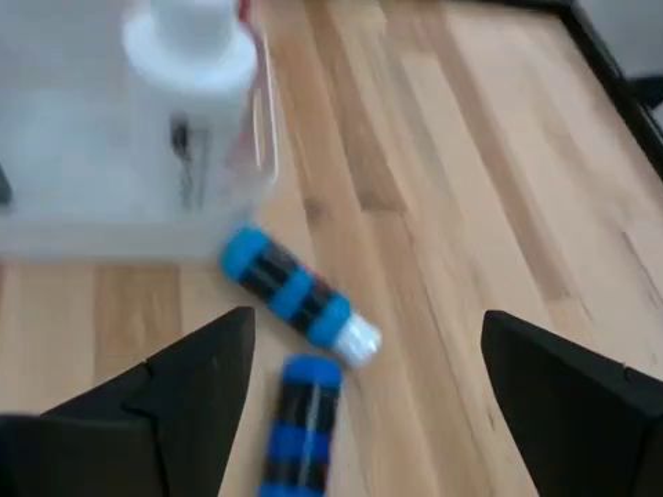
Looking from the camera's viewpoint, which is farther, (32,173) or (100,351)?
(32,173)

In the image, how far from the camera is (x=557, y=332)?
0.337m

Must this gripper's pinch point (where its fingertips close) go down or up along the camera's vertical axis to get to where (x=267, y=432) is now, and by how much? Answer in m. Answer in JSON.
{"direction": "down", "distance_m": 0.081}

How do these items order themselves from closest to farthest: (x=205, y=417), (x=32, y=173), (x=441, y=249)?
1. (x=205, y=417)
2. (x=32, y=173)
3. (x=441, y=249)

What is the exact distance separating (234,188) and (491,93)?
1.081ft

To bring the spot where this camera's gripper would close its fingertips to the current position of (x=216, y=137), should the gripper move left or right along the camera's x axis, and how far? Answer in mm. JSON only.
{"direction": "left", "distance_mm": 57}

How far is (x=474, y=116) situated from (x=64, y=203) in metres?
0.353

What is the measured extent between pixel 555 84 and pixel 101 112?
0.463 meters

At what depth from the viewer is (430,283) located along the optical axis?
0.322 m

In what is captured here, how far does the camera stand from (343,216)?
1.070ft

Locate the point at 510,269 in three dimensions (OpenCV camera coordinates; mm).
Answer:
(140, 17, 351)

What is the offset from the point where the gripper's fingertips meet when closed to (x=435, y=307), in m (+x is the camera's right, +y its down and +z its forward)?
(0.063, 0.022, 0.204)

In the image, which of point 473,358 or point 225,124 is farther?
point 473,358

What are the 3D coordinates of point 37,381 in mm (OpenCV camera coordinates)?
(-147, 67, 221)

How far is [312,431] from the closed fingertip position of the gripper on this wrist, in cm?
13.2

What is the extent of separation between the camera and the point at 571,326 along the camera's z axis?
0.343 metres

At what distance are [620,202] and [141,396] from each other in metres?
0.489

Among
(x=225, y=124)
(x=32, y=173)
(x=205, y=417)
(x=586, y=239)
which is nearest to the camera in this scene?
(x=205, y=417)

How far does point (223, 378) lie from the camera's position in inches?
3.27

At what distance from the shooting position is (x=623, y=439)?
2.47 inches

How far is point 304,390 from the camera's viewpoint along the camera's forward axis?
230 mm

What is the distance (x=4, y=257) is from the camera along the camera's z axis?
0.234 m

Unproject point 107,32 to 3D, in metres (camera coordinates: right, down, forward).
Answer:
(-0.140, -0.135, 0.276)

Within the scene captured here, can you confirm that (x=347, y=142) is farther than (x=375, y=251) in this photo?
Yes

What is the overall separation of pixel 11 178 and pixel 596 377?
12.09 inches

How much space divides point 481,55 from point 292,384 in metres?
0.415

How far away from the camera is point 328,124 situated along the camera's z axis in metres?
0.365
